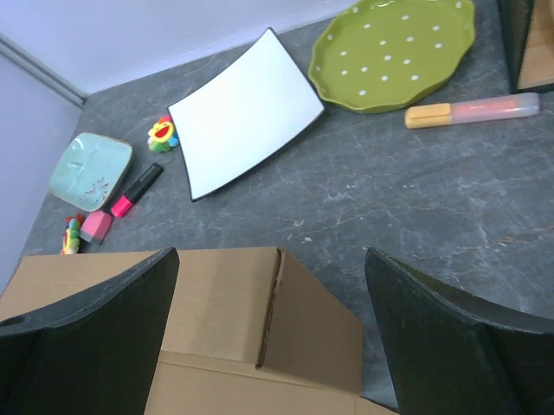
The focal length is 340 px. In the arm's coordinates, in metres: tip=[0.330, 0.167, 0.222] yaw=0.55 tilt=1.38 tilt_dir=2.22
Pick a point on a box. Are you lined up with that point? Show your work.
Box: at (260, 341)
Spot straight below the gripper: (376, 324)
Offset right in the image ≈ -0.018 m
Offset up in the image ≈ -0.031 m
Image right, in the arm's axes = (cos(yaw), sin(yaw)) = (cos(0.55), sin(0.55)) = (0.853, 0.523)
Image up, in the arm's axes = (-sin(yaw), cos(yaw)) = (-0.523, 0.853)
Move = offset right × image right + offset up × image up = -0.018 × (0.853, 0.523) + (-0.031) × (-0.523, 0.853) = (0.001, -0.036) m
Target = tip + move = (0.330, 0.167) + (0.001, -0.036) = (0.331, 0.131) m
Length of the move = √(0.001² + (-0.036)²) = 0.036 m
Lined up (within 0.02 m)? 0.036 ≥ 0.02, so no
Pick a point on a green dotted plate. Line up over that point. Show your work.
Green dotted plate: at (385, 54)
Spot straight below the gripper: (376, 324)
Offset right in the image ≈ 0.065 m
Offset up in the image ≈ 0.312 m
Image right, in the arm's axes = (cos(yaw), sin(yaw)) = (cos(0.55), sin(0.55)) = (0.853, 0.523)
Image up, in the arm's axes = (-sin(yaw), cos(yaw)) = (-0.523, 0.853)
Move = offset right × image right + offset up × image up = 0.065 × (0.853, 0.523) + 0.312 × (-0.523, 0.853) = (-0.108, 0.300) m
Target = tip + move = (0.330, 0.167) + (-0.108, 0.300) = (0.222, 0.467) m
Length of the move = √((-0.108)² + 0.300²) = 0.319 m
Lined up before the move (within 0.02 m)? 0.319 ≥ 0.02, so no
